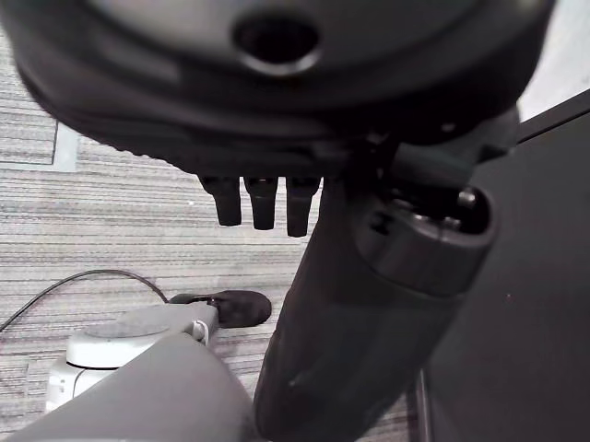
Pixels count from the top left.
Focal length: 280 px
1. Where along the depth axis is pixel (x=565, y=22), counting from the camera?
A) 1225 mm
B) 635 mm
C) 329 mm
B
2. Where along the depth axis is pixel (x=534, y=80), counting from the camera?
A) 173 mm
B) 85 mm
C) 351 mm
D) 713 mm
D
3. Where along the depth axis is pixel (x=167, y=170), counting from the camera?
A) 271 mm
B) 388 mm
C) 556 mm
C
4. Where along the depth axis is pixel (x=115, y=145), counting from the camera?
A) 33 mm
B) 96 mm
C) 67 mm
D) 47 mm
C
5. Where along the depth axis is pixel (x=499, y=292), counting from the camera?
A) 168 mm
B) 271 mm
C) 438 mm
B
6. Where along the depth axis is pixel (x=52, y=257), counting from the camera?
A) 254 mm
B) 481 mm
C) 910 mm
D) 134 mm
B
